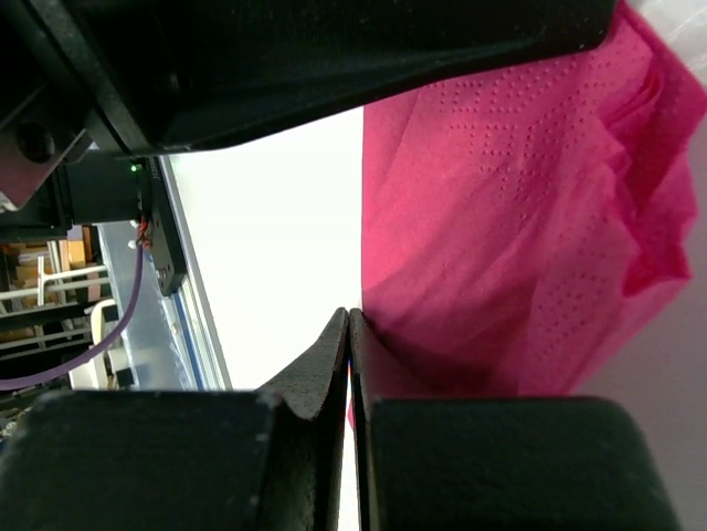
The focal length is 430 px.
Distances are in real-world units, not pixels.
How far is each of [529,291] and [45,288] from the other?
3.87 metres

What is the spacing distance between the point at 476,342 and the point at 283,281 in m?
0.12

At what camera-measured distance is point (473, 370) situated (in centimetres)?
10.7

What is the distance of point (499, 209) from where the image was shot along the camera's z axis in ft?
0.31

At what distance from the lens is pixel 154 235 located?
378mm

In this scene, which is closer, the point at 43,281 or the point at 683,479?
the point at 683,479

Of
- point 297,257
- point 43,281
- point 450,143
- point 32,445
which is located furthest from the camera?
point 43,281

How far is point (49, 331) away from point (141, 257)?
386.4cm

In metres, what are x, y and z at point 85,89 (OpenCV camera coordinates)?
(-0.041, -0.027, 0.065)

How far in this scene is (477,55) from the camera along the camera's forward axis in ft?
0.25

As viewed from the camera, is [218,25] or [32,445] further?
[218,25]

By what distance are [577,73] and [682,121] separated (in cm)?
2.0

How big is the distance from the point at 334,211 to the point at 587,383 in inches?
3.90

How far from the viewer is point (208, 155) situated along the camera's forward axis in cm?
26.3

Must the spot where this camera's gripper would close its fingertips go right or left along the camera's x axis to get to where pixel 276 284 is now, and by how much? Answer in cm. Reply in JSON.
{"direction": "left", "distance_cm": 3.5}

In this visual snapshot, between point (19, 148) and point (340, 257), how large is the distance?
0.11 metres

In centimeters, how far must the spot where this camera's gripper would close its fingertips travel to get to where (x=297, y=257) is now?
4.8

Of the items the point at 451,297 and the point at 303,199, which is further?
the point at 303,199

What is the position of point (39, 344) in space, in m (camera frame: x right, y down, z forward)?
(-2.565, 0.645, 3.474)

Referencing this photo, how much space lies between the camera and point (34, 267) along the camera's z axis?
326.5cm

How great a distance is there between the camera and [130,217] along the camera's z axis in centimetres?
37.4

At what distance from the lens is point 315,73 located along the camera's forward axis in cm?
8.0

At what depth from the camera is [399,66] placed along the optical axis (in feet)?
0.26

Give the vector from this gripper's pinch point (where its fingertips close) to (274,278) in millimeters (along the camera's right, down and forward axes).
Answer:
(-36, -12, 61)

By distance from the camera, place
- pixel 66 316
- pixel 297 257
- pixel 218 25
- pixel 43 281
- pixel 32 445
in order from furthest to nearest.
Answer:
pixel 66 316 > pixel 43 281 > pixel 297 257 > pixel 218 25 > pixel 32 445

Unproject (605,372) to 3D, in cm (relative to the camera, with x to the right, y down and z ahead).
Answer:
(5.0, 2.1, 8.6)

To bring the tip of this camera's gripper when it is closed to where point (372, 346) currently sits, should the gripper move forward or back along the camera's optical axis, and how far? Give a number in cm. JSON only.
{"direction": "back", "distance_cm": 4.2}
